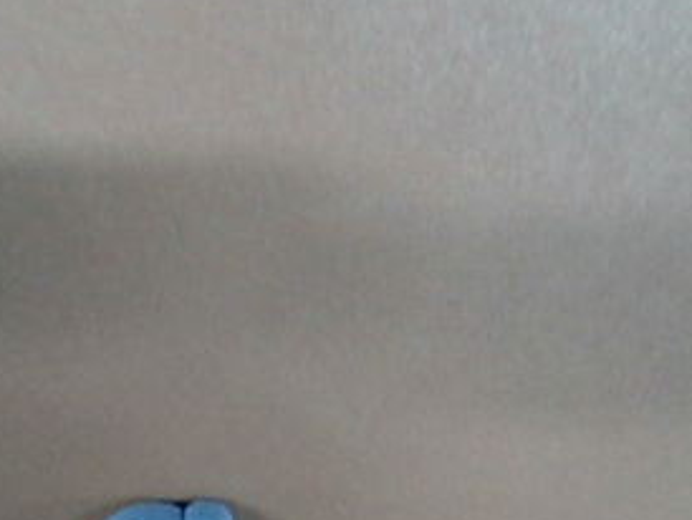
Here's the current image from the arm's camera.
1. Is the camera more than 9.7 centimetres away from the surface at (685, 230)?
yes
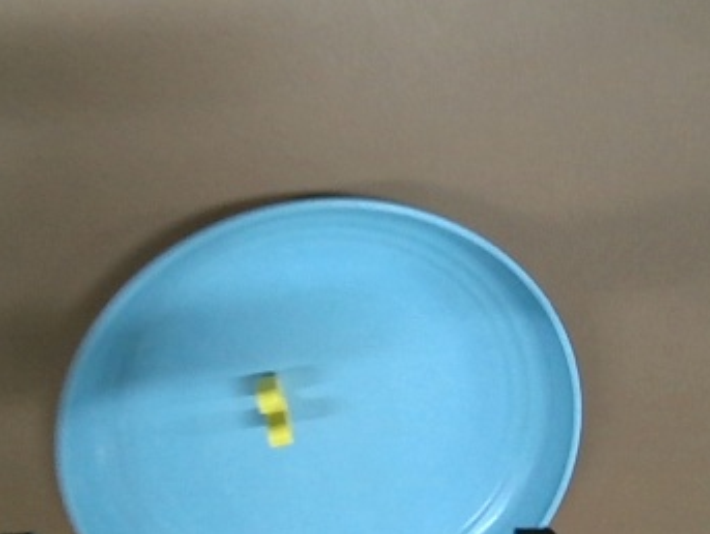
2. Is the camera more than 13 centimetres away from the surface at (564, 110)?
yes
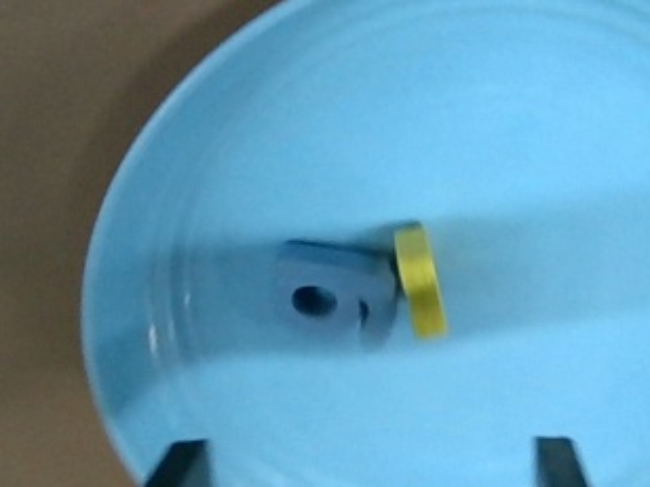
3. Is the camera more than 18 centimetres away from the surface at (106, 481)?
yes
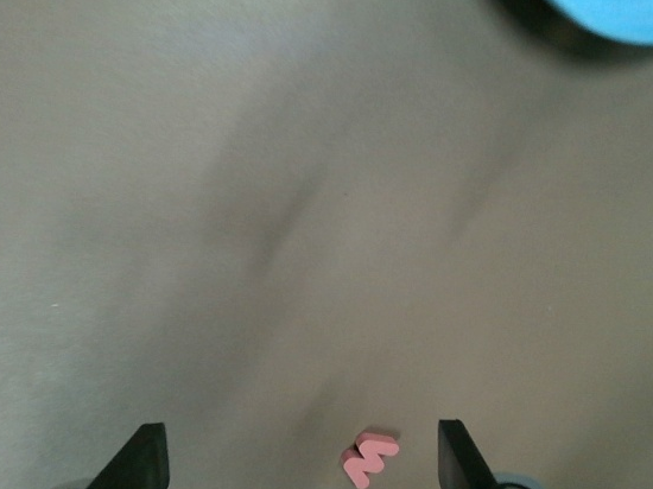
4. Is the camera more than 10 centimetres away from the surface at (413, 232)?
yes
